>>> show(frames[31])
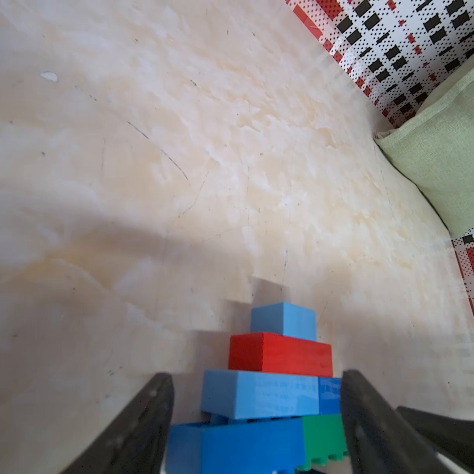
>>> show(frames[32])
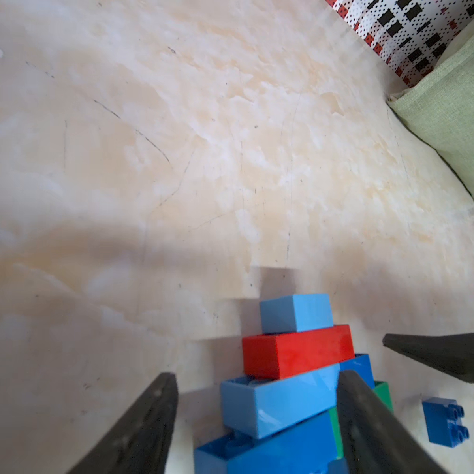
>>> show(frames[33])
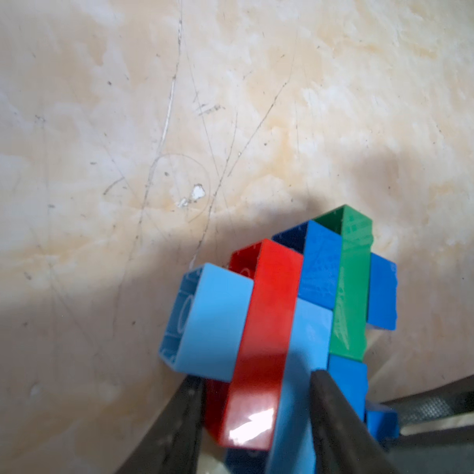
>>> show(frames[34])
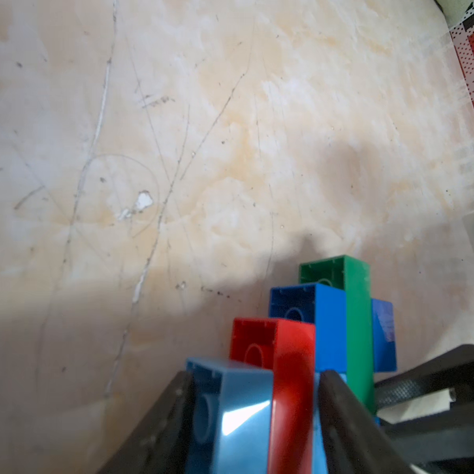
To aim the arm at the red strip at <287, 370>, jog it 0.4 in right and 0.3 in up.
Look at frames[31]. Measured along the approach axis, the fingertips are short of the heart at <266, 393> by 1.0 in.
